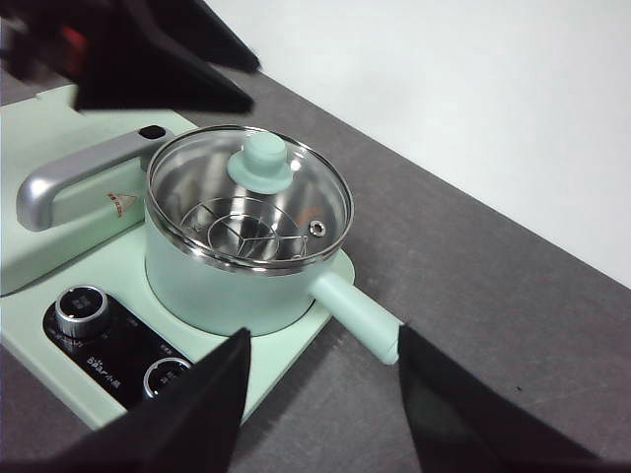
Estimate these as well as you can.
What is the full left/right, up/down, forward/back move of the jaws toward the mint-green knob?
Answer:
Left: 4.6 cm, then up: 0.3 cm, then forward: 20.6 cm.
